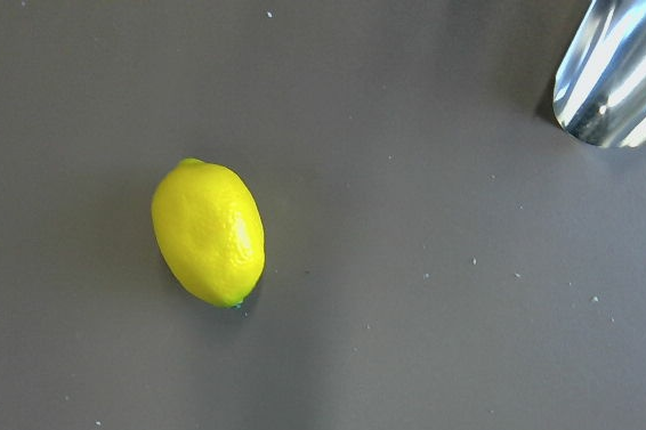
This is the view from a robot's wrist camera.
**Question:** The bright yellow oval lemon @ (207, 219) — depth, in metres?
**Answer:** 0.299 m

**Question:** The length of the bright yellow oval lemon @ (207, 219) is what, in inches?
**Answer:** 3.6 in

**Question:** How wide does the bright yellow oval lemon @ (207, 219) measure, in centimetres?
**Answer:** 6.2 cm

